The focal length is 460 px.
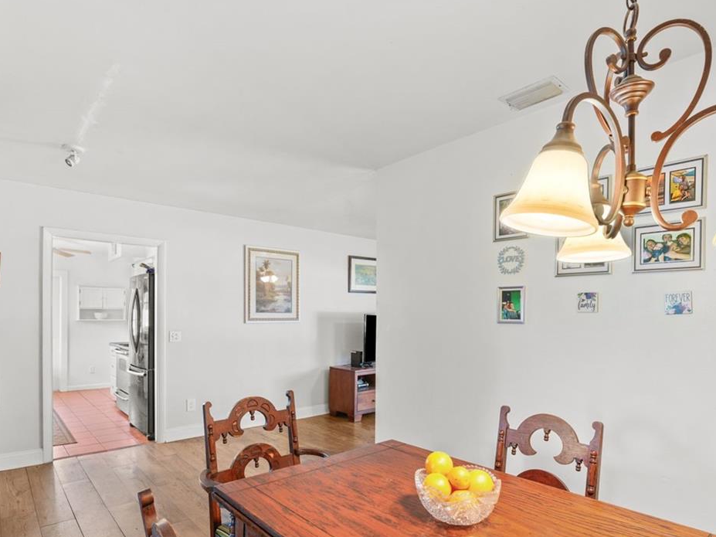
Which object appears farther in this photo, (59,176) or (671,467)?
(59,176)

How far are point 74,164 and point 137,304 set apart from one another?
2180 millimetres

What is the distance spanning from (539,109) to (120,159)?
109 inches

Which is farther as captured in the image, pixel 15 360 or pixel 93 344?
pixel 93 344

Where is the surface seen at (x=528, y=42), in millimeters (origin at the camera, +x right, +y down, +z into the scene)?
(697, -906, 1991)

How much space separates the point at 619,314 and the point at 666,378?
0.34 meters

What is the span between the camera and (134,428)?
5055mm

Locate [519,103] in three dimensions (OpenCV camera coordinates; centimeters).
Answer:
(84, -84, 249)

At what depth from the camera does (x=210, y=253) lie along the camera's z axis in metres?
4.90

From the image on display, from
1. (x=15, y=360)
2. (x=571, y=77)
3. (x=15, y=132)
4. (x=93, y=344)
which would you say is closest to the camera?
(x=571, y=77)

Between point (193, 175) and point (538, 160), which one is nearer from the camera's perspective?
point (538, 160)

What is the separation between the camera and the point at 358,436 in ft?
15.5

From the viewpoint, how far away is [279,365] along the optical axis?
17.6ft

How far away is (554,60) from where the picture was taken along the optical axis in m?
2.11

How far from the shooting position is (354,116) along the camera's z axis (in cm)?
268

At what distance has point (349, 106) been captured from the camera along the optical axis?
256cm

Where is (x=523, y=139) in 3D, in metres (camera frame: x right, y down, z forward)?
(0.91, -0.69, 2.63)

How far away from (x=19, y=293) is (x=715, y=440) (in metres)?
4.73

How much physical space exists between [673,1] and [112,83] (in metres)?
2.38

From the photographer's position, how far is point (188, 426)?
15.0ft

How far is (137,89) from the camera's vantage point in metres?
2.38

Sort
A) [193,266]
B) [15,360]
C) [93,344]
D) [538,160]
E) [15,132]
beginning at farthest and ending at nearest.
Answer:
[93,344], [193,266], [15,360], [15,132], [538,160]

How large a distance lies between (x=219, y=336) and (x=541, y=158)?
4377mm
